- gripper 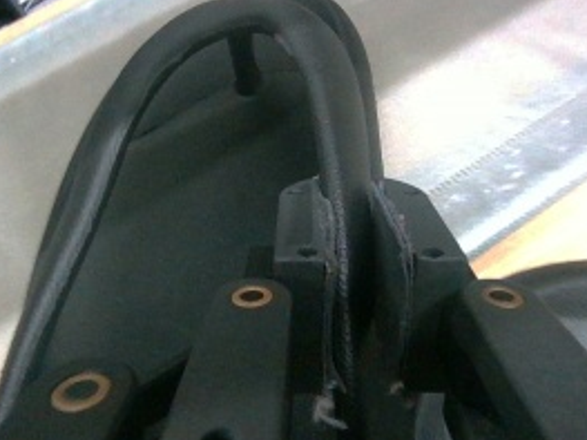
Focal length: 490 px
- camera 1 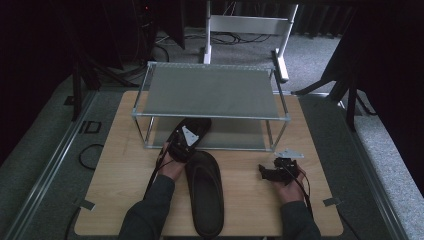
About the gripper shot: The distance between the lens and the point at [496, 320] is 6.7 cm.
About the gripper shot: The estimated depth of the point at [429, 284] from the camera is 7.8 cm.
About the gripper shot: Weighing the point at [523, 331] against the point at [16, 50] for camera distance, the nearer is the point at [523, 331].
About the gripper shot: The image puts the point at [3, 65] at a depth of 28.9 cm.
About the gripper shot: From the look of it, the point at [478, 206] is 16.4 cm from the camera.
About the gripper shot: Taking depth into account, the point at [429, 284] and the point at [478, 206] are 9.7 cm apart.
